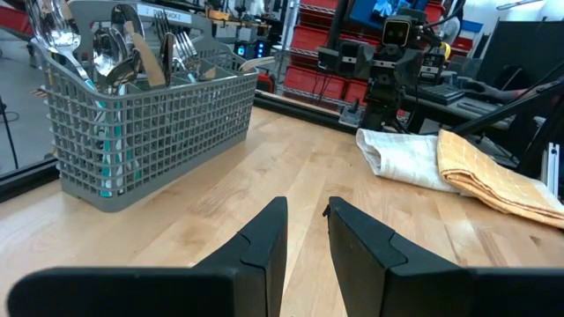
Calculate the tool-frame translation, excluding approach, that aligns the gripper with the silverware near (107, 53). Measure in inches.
left 7.8in, up 2.4in
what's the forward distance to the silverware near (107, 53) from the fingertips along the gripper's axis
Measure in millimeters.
about 224mm
